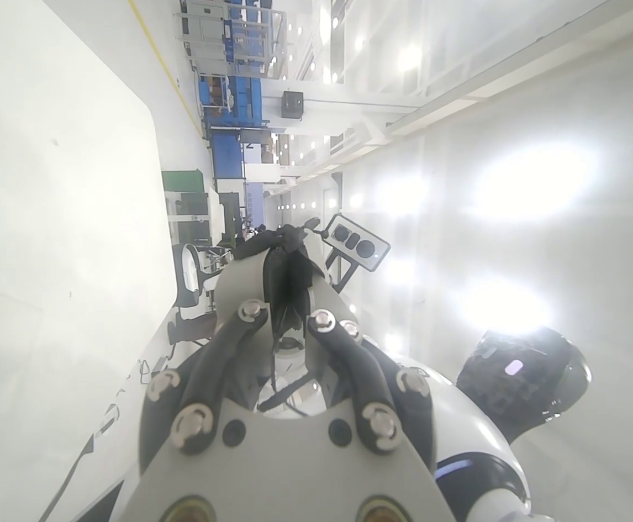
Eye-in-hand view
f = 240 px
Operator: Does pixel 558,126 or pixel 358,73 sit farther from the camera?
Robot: pixel 358,73
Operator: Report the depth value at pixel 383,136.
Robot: ~5.45 metres
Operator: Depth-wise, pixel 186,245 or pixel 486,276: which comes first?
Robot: pixel 186,245
